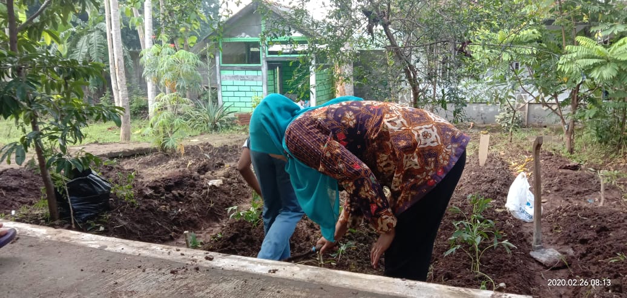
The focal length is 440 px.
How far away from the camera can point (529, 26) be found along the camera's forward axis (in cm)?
437

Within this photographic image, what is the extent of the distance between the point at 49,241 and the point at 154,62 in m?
5.78

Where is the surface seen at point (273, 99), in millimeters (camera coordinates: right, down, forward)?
(-234, -295, 2576)

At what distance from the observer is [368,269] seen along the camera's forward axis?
323cm

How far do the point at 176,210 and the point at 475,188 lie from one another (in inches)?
133

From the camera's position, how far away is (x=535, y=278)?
3111mm

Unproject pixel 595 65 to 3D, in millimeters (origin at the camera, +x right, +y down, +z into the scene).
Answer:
(3816, -1133, 5891)

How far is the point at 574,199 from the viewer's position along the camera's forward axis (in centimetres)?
474

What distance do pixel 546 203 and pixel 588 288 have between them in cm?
218

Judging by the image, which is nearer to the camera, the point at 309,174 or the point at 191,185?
the point at 309,174

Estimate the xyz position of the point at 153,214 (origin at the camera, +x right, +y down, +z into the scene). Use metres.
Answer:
(-1.57, 0.64, 4.27)

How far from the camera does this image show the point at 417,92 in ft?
14.0

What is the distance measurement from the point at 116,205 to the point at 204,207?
943mm

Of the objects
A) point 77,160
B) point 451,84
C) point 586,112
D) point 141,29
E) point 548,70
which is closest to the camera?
point 77,160

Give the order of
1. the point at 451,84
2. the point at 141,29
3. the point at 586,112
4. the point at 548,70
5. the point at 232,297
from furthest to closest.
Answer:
the point at 141,29, the point at 586,112, the point at 548,70, the point at 451,84, the point at 232,297

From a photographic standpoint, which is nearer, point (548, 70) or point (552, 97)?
point (548, 70)

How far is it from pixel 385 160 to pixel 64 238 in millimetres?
2163

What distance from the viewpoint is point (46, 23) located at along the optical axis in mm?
3713

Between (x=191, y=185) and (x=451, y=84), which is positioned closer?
(x=451, y=84)

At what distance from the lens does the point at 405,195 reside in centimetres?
211

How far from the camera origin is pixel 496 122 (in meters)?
10.9

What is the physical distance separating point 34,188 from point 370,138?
4.34m

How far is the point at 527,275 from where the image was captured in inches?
119
